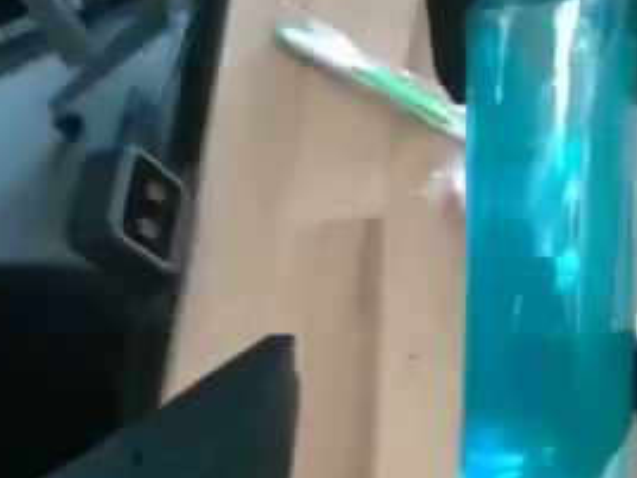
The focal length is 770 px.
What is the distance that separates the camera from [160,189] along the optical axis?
34.8 cm

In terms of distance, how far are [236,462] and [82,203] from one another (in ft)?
0.878

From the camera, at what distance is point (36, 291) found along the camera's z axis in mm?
714

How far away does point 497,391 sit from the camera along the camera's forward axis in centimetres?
9.7

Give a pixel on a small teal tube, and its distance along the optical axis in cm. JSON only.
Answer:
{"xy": [545, 277], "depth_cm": 9.3}

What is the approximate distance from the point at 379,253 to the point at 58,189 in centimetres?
134.8

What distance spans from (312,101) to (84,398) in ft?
1.257

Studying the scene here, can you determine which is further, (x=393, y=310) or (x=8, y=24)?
(x=8, y=24)

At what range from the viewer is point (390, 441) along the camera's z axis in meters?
0.294

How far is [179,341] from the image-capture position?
1.142 feet

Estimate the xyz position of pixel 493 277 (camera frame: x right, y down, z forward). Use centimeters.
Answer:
(2.3, 0.5, 9.8)

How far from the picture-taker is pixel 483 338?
0.325ft

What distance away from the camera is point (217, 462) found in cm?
7.3

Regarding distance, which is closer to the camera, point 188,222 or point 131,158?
point 131,158

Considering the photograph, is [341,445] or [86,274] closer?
[341,445]

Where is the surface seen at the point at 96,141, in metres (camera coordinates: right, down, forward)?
(-0.435, -0.194, 1.582)

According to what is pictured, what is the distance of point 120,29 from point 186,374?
3.302 ft

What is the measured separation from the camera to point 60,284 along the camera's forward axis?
711mm
